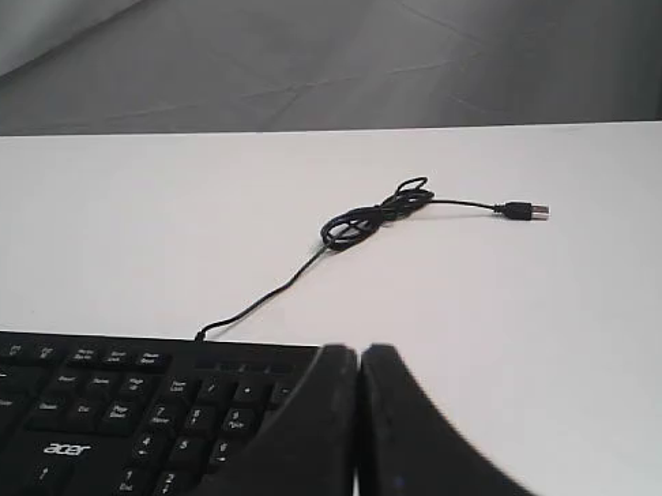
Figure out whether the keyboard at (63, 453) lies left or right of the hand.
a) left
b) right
a
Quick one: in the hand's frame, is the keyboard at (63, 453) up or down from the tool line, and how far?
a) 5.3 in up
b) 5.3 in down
b
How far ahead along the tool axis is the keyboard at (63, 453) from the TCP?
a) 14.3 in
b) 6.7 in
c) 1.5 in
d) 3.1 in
b
